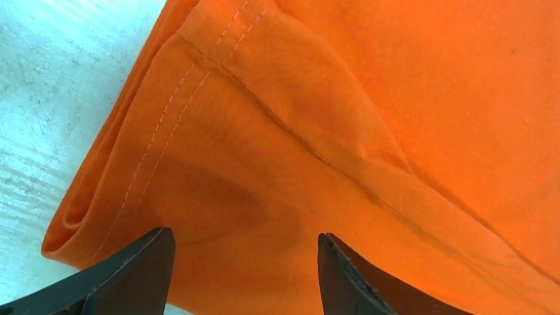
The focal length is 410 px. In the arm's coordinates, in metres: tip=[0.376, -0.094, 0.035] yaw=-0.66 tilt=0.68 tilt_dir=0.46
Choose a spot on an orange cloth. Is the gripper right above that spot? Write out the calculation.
Orange cloth: at (381, 96)
Going straight down, the gripper lands at: (231, 224)
Offset right in the picture ≈ 0.066 m
Offset up in the picture ≈ 0.051 m
Picture right, in the arm's axes = (cos(yaw), sin(yaw)) = (cos(-0.66), sin(-0.66)) = (0.790, -0.613)
Picture up, in the arm's axes = (-sin(yaw), cos(yaw)) = (0.613, 0.790)
Move = offset right · picture right + offset up · picture up = 0.066 · (0.790, -0.613) + 0.051 · (0.613, 0.790) = (0.083, 0.000) m
New position = tip + move = (0.376, -0.094) + (0.083, 0.000) = (0.459, -0.094) m
Distance to move = √(0.083² + 0.000²) = 0.083 m
Lined up (within 0.02 m)? 0.083 ≥ 0.02, so no
